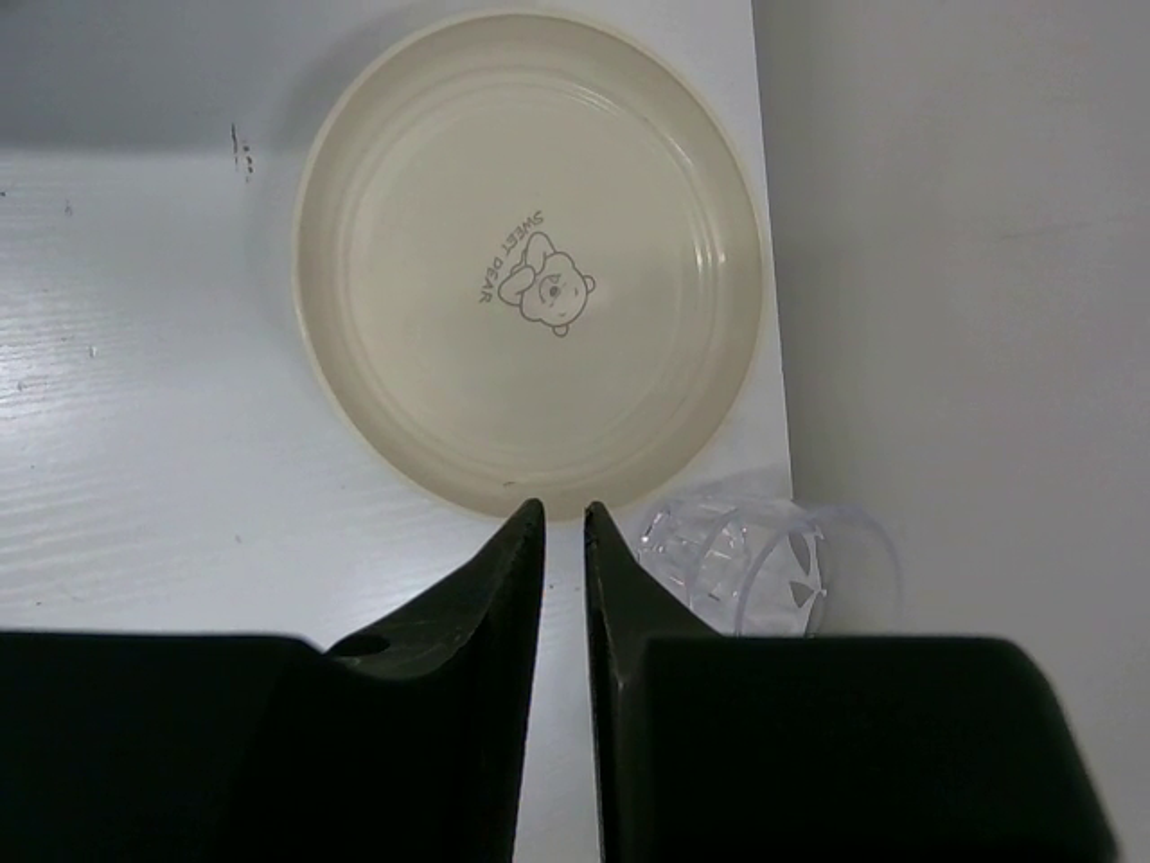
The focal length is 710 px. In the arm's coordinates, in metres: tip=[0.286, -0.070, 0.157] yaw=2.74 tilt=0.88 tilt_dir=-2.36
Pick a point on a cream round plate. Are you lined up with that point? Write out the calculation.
Cream round plate: at (529, 232)
Where the gripper would land if it went straight down: (428, 450)
Gap right in the picture: about 0.042 m
Gap up in the picture: about 0.088 m
Picture right, in the arm's axes = (cos(yaw), sin(yaw)) = (cos(2.74), sin(2.74)) = (-0.920, 0.391)
Picture up, in the arm's axes = (-sin(yaw), cos(yaw)) = (-0.391, -0.920)
Move = gap right * picture right + gap up * picture up = 0.042 * (-0.920, 0.391) + 0.088 * (-0.391, -0.920) = (-0.073, -0.065) m
New position = tip + move = (0.286, -0.070) + (-0.073, -0.065) = (0.213, -0.135) m
Distance to move = sqrt((-0.073)^2 + (-0.065)^2) = 0.098 m
Lined up (within 0.02 m)? 0.098 >= 0.02, so no
